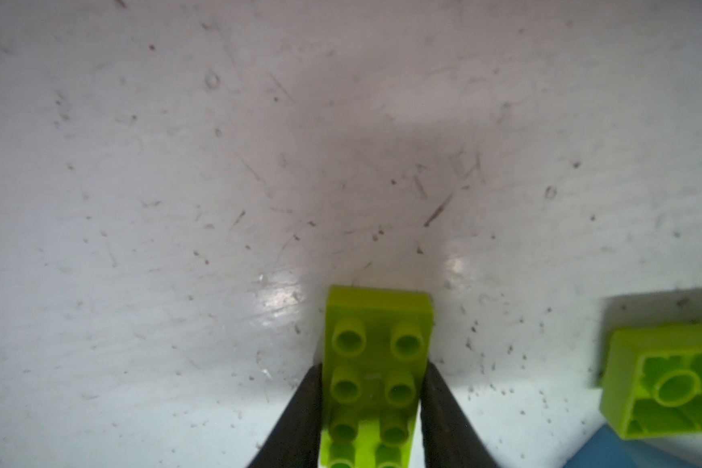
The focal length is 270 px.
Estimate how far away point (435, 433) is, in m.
0.07
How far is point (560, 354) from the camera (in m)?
0.09
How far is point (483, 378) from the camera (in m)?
0.10
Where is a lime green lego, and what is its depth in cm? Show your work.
Pixel: (377, 322)
Endpoints: (322, 376), (422, 381)
Size in the image = sqrt((422 - 322)^2 + (381 - 376)^2) = 100 px
Real size ≈ 3.0 cm
Depth = focal length * real size / size in the image = 270 * 3.0 / 100 = 8.1 cm
